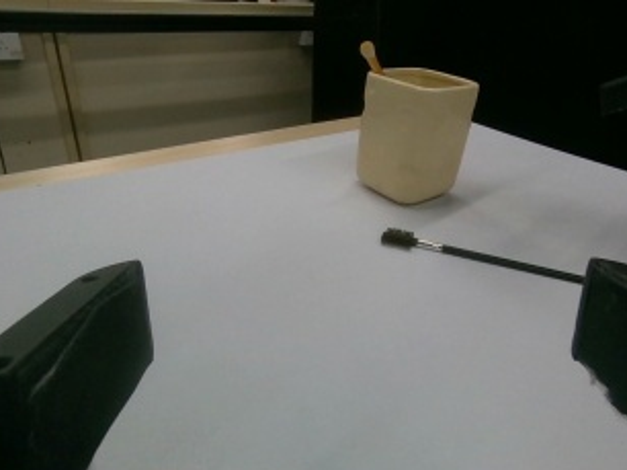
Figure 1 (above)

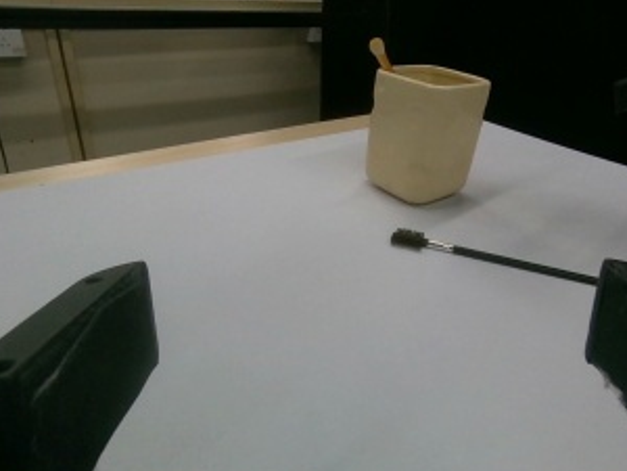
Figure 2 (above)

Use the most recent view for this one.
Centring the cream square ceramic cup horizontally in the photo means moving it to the left.
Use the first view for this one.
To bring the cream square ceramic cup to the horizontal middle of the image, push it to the left.
